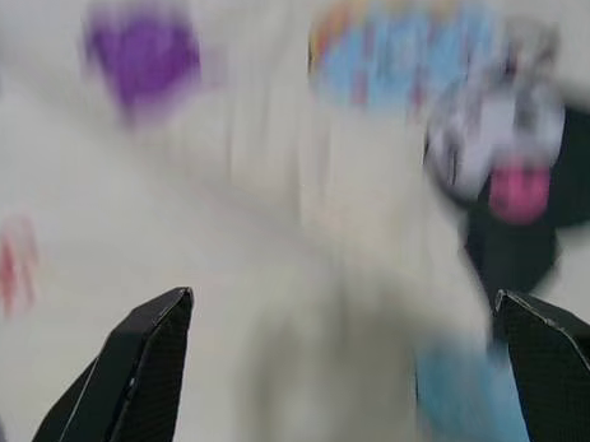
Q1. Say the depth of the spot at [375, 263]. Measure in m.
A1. 0.336

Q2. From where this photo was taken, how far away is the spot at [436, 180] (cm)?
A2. 36.6

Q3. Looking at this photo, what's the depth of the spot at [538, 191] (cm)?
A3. 35.9

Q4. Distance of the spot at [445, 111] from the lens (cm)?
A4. 39.6

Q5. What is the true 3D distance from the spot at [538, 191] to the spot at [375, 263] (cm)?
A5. 13.0

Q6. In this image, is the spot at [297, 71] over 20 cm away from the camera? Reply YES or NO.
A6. YES

